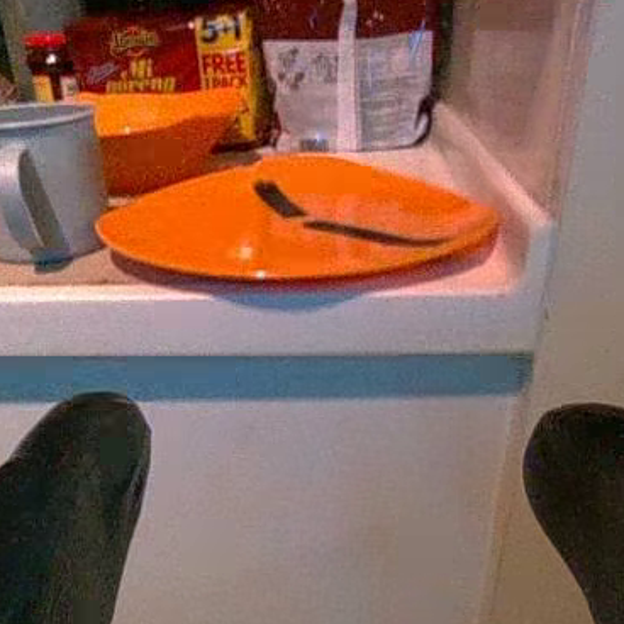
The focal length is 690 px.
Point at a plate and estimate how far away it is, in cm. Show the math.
Position in the image: (295, 217)
Edges: (100, 218), (497, 218)
Apparent size = 497 - 100 = 397 px
True size ≈ 22.5 cm
Distance from the camera = focal length · true size / apparent size = 690 · 22.5 / 397 = 39.1 cm
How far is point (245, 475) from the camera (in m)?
0.407
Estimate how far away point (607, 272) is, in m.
0.314
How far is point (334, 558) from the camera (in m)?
0.436
